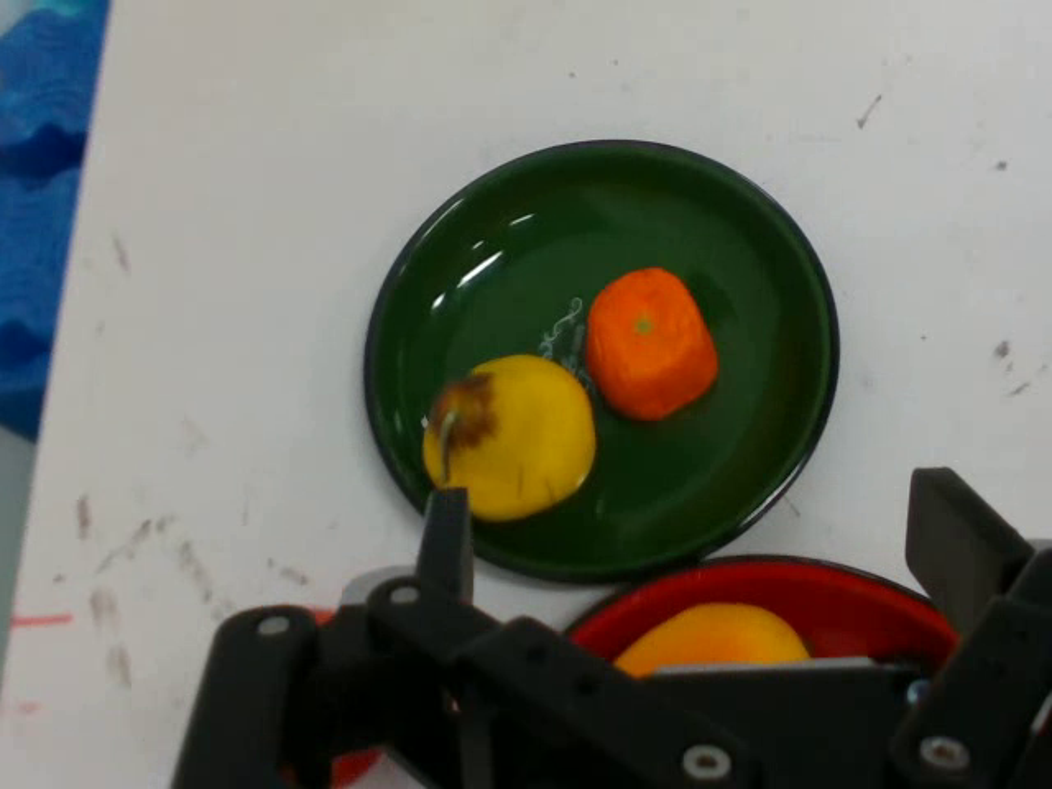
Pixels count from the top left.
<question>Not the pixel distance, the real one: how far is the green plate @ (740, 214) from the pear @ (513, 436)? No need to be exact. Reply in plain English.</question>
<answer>My estimate is 17 centimetres.</answer>
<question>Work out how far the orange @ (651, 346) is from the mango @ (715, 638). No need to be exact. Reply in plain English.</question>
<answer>About 13 centimetres apart.</answer>
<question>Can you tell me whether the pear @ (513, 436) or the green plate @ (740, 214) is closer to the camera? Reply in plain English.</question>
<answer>Closer: the pear</answer>
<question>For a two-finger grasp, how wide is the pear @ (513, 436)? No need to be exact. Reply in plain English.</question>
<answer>About 8 centimetres across.</answer>
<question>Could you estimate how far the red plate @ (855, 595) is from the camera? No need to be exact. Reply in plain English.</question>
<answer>40 centimetres or so.</answer>
